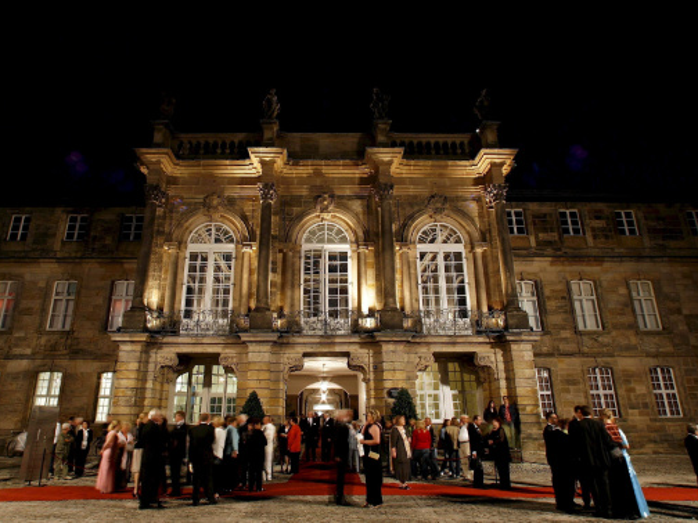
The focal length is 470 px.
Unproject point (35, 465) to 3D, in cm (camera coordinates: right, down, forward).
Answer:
(-785, 511, 1139)

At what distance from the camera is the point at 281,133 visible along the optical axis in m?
19.7

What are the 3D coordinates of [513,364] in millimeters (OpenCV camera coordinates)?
(5741, 3620, 16847)

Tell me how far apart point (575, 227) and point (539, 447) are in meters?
11.1

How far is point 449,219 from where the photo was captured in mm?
19562

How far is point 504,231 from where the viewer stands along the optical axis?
61.8ft

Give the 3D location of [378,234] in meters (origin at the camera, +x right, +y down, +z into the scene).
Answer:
(1.16, -1.07, 18.69)

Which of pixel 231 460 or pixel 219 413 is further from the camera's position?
pixel 219 413

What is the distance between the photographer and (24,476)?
36.9 feet

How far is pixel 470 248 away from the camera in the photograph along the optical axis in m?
19.2

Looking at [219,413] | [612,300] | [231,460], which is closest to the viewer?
[231,460]

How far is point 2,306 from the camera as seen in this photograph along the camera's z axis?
20.4 m

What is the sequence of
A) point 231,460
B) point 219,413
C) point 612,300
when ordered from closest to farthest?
point 231,460 → point 219,413 → point 612,300

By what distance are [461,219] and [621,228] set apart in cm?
882

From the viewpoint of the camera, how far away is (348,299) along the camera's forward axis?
18.3m

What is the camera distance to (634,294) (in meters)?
21.7

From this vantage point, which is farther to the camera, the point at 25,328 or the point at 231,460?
the point at 25,328

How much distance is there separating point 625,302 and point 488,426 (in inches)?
445

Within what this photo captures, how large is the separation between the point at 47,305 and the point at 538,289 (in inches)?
866

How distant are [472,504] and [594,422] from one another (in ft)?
8.87

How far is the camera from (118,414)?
15522 millimetres

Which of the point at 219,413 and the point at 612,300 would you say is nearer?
the point at 219,413

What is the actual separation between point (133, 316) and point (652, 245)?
2265cm
